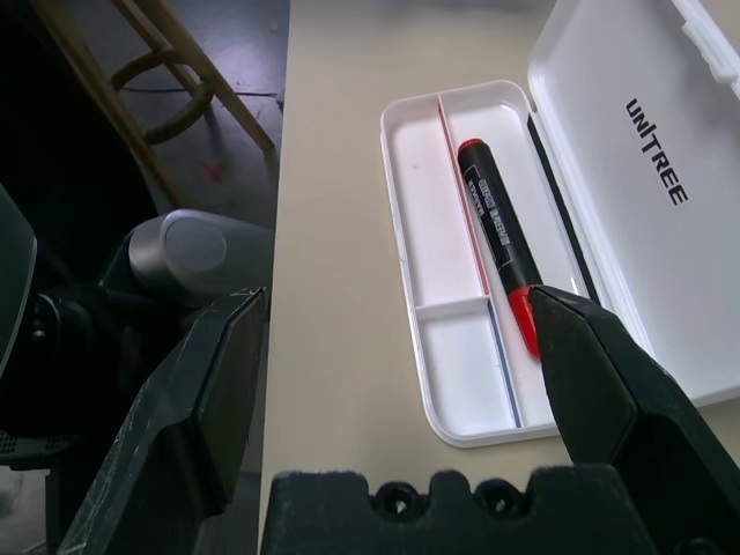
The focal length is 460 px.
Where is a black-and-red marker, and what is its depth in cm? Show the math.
Position in the image: (517, 272)
Opposite edges: (493, 252), (525, 240)
Span in pixels = sqrt((525 - 493)^2 + (252 - 240)^2) = 34 px
Physical span ≈ 1.6 cm
Depth = focal length * physical span / span in pixels = 460 * 1.6 / 34 = 21.6 cm
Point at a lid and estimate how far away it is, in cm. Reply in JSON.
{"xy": [636, 83], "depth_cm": 19.1}
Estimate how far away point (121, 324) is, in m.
0.348
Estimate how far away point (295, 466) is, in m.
0.207
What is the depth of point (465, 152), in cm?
24.9
